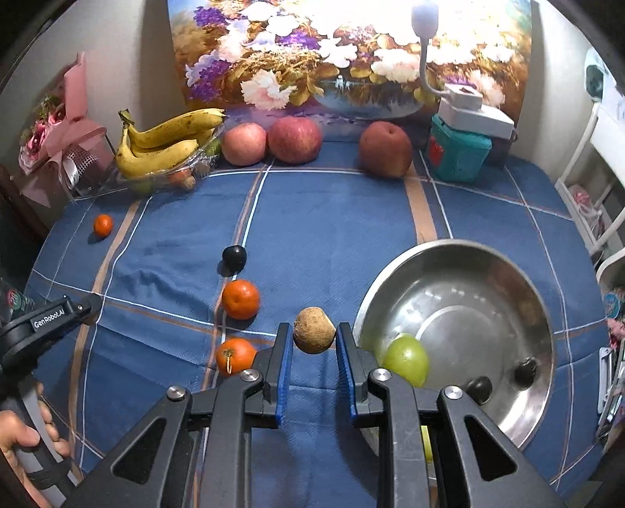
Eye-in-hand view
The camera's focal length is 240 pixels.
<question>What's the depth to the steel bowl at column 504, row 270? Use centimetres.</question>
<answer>about 19.9 centimetres</answer>
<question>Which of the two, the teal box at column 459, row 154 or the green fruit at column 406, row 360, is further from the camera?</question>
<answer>the teal box</answer>
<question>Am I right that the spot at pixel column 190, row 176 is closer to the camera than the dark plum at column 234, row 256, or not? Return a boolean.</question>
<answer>false</answer>
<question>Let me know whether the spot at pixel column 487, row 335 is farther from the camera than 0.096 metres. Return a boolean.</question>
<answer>true</answer>
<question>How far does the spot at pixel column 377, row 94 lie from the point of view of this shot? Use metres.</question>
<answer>about 0.281 metres</answer>
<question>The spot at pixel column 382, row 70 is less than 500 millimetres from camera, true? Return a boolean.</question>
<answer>true</answer>
